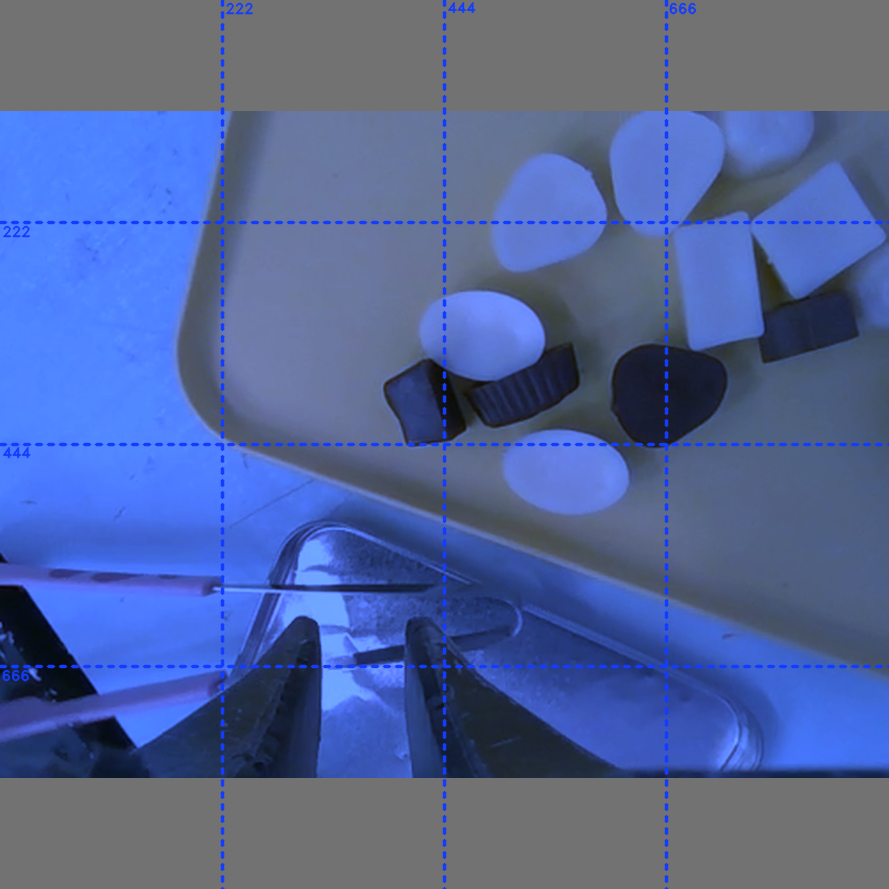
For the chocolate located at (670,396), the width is three centimetres.
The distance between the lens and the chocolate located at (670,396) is twenty-three centimetres.
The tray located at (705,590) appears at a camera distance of twenty-six centimetres.
